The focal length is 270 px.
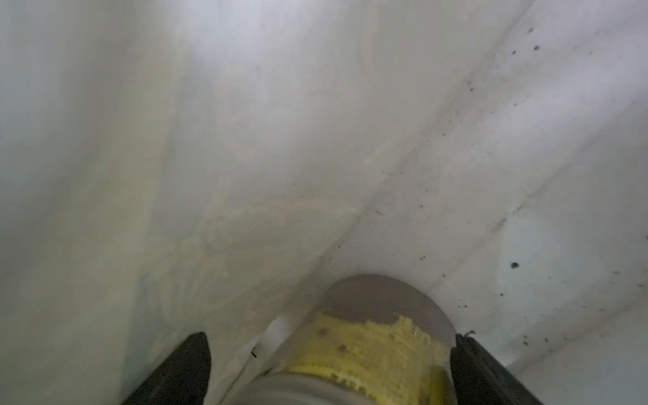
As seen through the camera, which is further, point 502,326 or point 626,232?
point 502,326

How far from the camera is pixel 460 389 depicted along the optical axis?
0.288 ft

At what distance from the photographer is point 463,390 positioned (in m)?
0.086

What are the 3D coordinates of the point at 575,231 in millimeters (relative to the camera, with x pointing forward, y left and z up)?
(97, -94, -10)

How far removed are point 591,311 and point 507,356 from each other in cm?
3.5

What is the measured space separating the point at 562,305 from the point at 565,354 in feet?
0.055

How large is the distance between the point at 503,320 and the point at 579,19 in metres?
0.107

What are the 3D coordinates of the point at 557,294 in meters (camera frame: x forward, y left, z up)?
(0.103, -0.092, -0.034)

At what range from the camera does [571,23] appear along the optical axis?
0.079 m

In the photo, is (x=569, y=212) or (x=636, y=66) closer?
(x=636, y=66)

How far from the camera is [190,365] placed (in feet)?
0.278

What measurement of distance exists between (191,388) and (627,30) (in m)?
0.164

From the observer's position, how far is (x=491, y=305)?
0.118m

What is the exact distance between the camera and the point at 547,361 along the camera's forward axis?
0.341 ft

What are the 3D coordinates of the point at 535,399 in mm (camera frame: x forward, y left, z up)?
(65, -52, -45)

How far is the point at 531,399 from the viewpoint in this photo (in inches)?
2.56

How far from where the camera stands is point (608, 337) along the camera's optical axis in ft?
0.303

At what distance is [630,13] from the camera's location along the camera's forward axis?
0.240ft

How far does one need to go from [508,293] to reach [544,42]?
9.0cm

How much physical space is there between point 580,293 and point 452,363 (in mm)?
55
